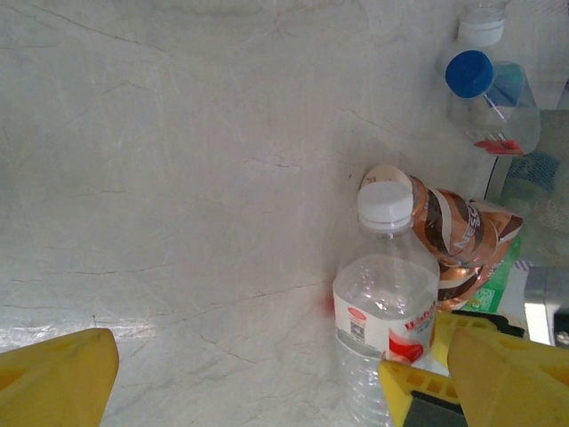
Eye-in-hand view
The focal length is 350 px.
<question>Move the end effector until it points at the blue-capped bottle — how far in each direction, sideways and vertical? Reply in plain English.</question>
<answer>The move is 15.5 cm to the right and 4.3 cm up.</answer>
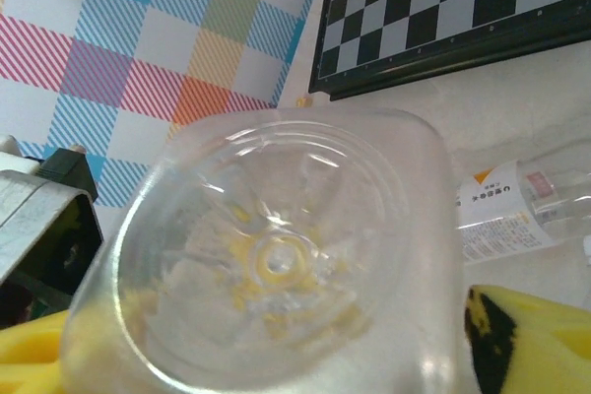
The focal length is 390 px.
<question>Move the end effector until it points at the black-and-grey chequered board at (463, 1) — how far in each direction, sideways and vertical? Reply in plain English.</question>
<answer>The move is 14.2 cm to the right and 4.6 cm up.</answer>
